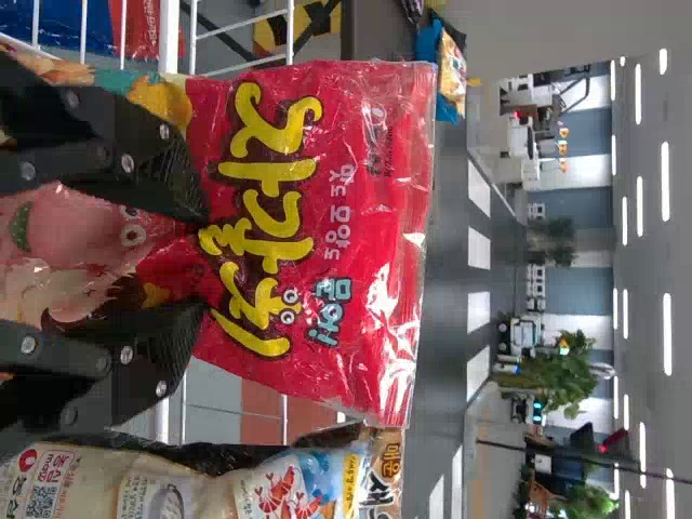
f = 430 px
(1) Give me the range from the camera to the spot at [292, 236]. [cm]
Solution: 15.8cm
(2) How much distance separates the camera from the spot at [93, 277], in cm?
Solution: 17.0cm
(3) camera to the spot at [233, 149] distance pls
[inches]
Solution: 6.6in
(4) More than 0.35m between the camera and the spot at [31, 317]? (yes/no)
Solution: no
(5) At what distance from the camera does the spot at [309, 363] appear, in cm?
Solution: 15.8cm
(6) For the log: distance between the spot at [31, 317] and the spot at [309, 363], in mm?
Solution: 113mm
